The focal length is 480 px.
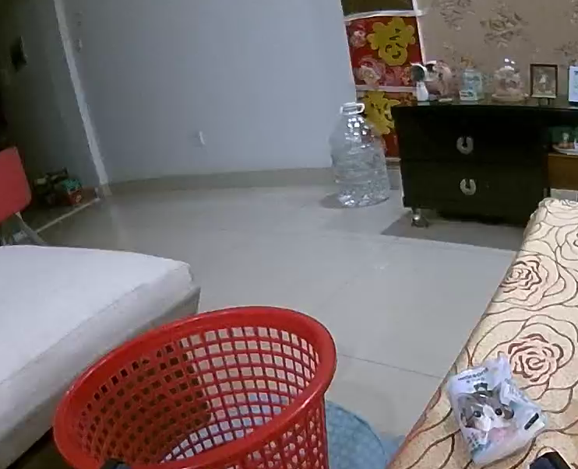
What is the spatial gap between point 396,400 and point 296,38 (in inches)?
71.30

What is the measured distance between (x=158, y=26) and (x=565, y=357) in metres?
2.92

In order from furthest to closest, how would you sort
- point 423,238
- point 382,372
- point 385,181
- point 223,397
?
point 385,181, point 423,238, point 382,372, point 223,397

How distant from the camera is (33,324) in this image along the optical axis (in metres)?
0.55

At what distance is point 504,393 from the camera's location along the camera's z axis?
0.28m

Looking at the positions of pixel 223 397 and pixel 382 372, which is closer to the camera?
pixel 223 397

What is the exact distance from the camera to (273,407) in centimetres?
41.7

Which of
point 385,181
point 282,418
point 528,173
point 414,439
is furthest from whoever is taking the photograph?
point 385,181

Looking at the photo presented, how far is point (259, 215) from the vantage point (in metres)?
2.18

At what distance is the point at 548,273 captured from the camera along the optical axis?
0.46m

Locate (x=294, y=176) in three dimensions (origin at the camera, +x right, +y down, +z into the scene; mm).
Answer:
(28, -302, 2509)

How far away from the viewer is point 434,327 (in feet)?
3.63

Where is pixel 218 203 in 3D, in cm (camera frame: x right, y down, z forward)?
(-37.4, -17.2, 255.5)

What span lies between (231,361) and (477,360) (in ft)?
0.70

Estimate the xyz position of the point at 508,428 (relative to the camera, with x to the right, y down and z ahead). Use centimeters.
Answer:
(13.6, 11.6, 25.8)

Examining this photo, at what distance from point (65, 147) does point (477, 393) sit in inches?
166.39

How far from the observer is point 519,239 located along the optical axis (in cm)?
143.6

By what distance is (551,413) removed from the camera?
0.29 meters

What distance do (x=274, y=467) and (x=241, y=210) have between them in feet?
6.85

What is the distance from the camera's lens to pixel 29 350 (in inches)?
19.77

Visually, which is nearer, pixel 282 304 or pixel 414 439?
pixel 414 439

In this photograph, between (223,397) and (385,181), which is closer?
(223,397)

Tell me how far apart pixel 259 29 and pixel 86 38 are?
1.68 m
